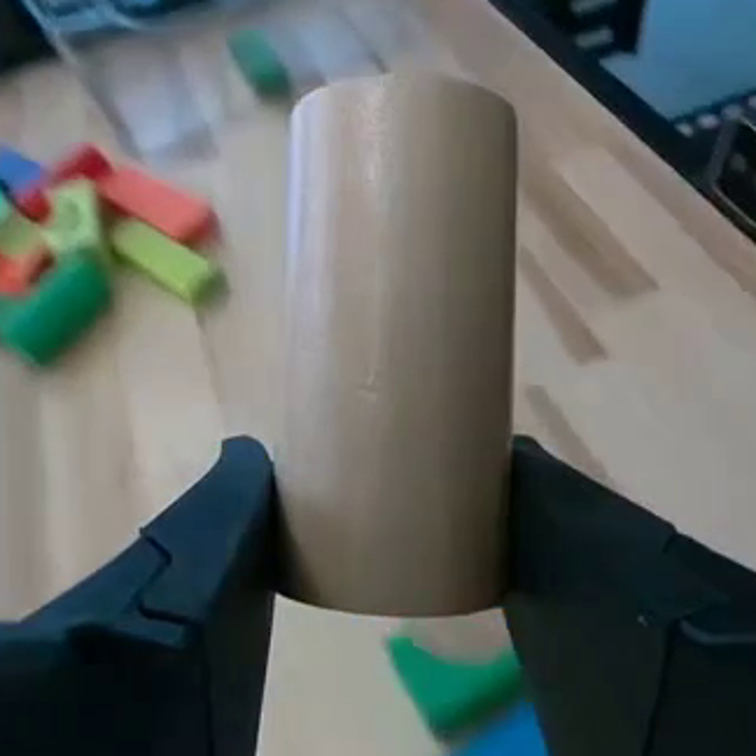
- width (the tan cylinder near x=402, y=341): 1.0 in
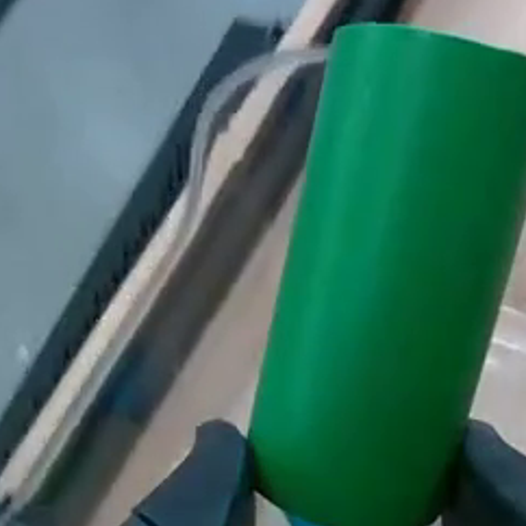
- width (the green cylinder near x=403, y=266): 1.1 in
